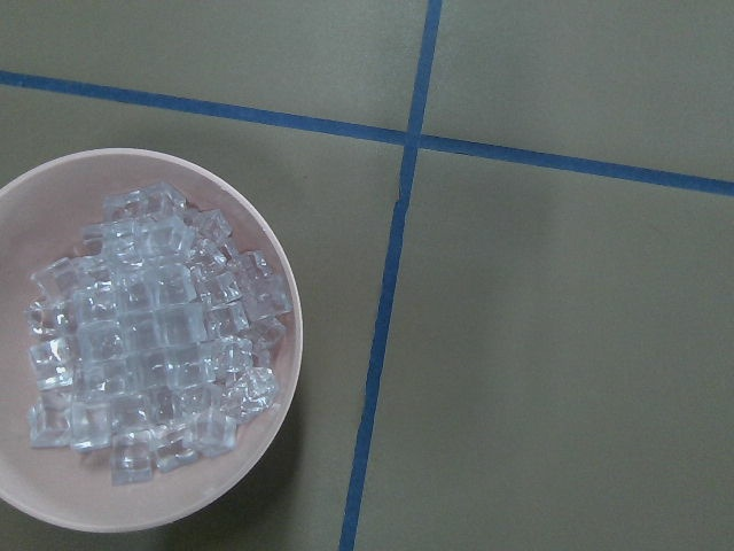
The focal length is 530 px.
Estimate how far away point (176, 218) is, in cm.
31.9
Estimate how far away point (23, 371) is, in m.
0.324
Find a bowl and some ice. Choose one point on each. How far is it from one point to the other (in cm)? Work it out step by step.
Bowl: at (62, 487), depth ≈ 30.0 cm
Ice: at (131, 462), depth ≈ 31.7 cm
Offset in the image plane ≈ 3.2 cm
Depth offset = 31.7 − 30.0 = 1.7 cm
Straight-line distance = √(offset in the image plane² + depth offset²) = √(3.2² + 1.7²) = 3.6 cm
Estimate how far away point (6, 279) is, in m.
0.317
